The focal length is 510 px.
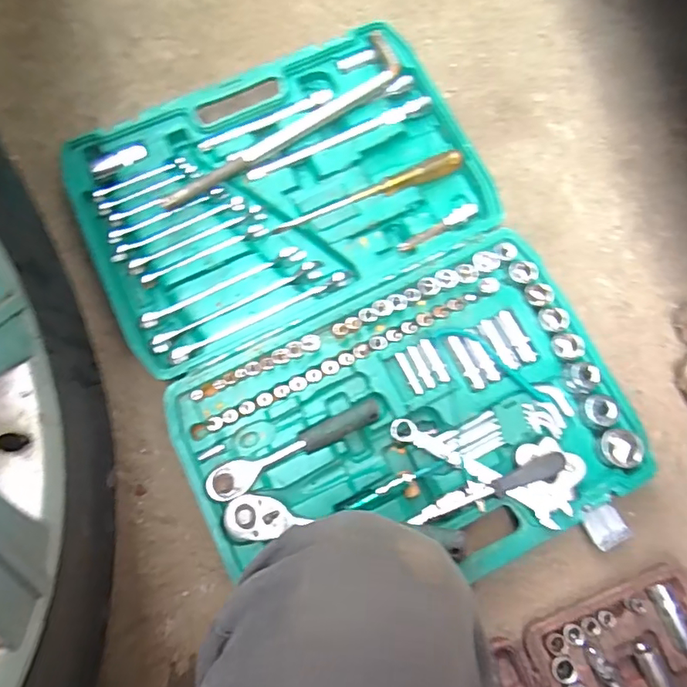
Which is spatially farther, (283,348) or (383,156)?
(383,156)

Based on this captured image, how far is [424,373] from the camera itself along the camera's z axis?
565mm

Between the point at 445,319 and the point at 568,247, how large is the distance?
19.9 cm

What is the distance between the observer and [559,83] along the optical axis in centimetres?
69.0

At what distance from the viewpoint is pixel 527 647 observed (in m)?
0.526

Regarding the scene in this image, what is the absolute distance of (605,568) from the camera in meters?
0.559

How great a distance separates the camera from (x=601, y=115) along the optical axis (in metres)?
0.690

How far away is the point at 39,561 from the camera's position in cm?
41.7

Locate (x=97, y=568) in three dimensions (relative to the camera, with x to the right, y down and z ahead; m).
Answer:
(-0.229, 0.209, 0.475)

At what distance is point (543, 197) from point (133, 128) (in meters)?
0.520

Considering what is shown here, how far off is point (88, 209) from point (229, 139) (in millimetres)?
190

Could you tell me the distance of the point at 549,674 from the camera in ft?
1.686

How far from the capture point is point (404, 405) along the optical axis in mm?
559

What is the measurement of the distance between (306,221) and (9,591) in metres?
0.452

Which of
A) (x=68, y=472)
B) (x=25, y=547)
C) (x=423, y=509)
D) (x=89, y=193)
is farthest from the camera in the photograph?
(x=89, y=193)

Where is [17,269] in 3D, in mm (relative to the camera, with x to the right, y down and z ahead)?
(-293, -67, 459)

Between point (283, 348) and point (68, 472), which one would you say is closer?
point (68, 472)

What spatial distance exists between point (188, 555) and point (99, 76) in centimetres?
62.8

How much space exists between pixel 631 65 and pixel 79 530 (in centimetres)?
86.9

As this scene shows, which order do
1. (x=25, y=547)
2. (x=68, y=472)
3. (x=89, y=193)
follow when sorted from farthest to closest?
(x=89, y=193) > (x=68, y=472) > (x=25, y=547)

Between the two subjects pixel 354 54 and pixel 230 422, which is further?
pixel 354 54

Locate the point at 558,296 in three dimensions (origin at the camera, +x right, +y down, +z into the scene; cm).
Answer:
(24.8, -5.4, 58.9)

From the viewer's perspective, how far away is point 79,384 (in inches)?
20.21
